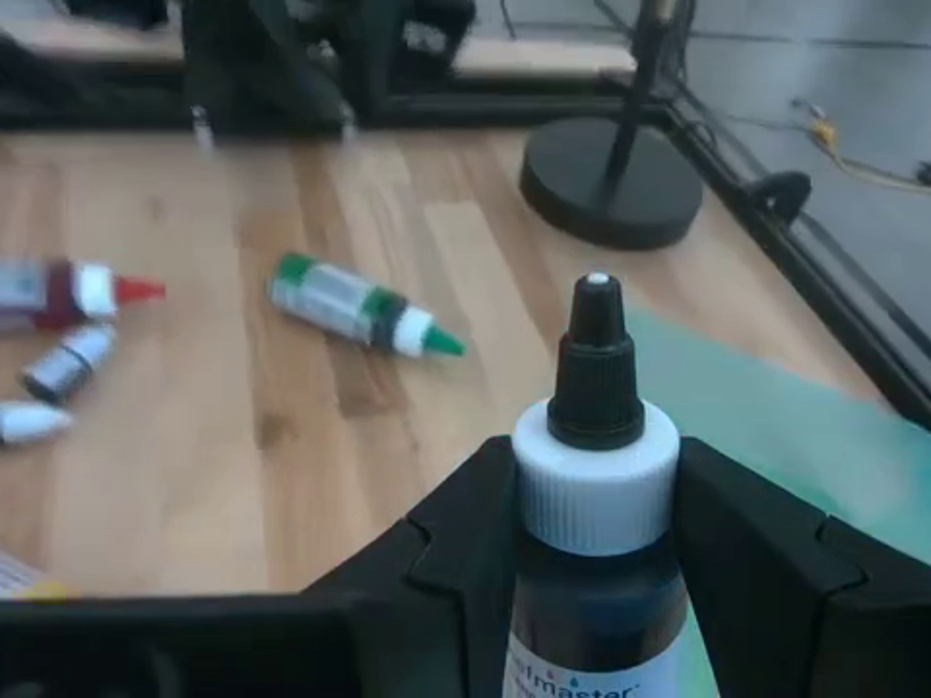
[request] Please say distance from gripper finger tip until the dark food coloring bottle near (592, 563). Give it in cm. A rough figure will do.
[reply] 2 centimeters
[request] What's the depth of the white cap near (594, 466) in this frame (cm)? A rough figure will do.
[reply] 9 centimeters
